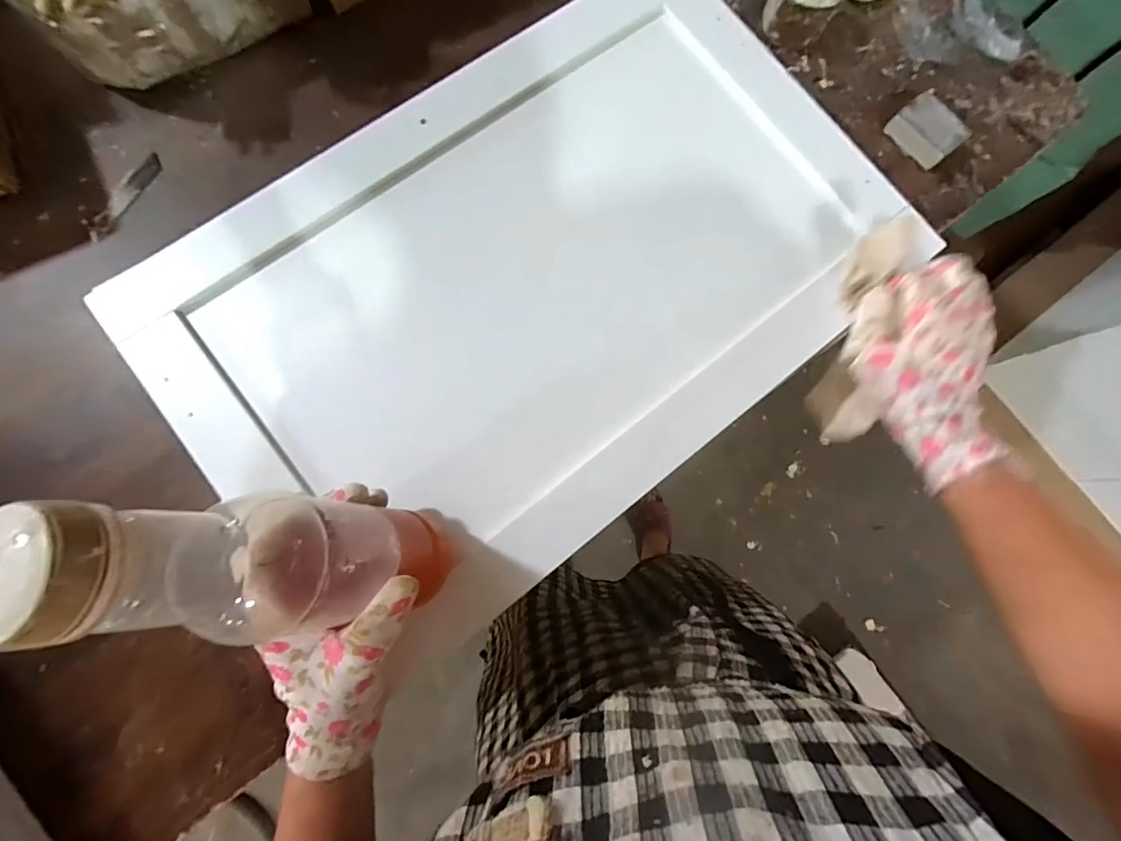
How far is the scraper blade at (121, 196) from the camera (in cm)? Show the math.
Edge pixels: (158, 155), (90, 238)
Physical size ≈ 10.4 cm
Size in the image = sqrt((158 - 90)^2 + (238 - 155)^2) = 107 px
Focal length ≈ 470 px
Depth = focal length * physical size / size in the image = 470 * 10.4 / 107 = 45.7 cm
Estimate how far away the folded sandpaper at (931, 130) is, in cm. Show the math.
Edge pixels: (903, 107), (948, 155)
Physical size ≈ 7.2 cm
Size in the image = sqrt((948 - 903)^2 + (155 - 107)^2) = 66 px
Depth = focal length * physical size / size in the image = 470 * 7.2 / 66 = 51.3 cm
